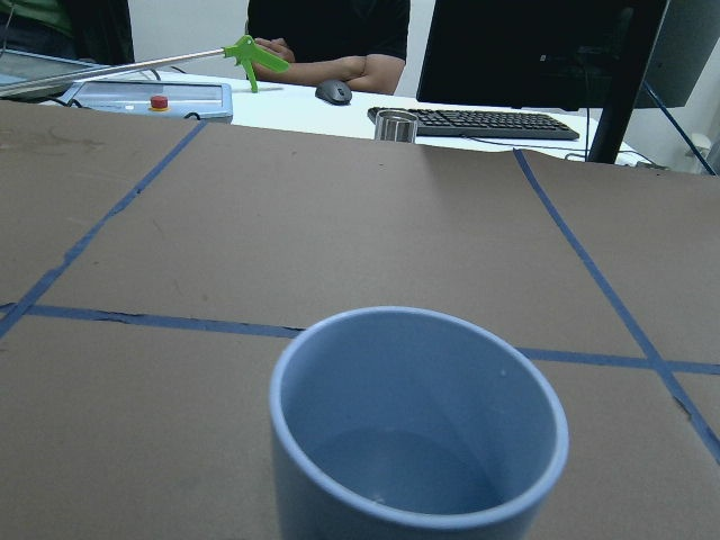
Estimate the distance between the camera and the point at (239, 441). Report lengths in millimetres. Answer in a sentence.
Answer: In camera coordinates, the point at (239, 441) has a depth of 248 mm.
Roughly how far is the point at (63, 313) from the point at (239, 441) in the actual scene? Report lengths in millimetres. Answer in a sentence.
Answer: The segment joining the point at (63, 313) and the point at (239, 441) has a length of 151 mm.
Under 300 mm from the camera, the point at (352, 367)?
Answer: Yep.
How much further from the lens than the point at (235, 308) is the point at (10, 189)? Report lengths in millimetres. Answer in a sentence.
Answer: Measured from the camera, the point at (10, 189) sits behind the point at (235, 308) by 113 mm.
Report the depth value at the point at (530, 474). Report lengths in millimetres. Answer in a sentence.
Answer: From the lens, the point at (530, 474) is about 145 mm away.
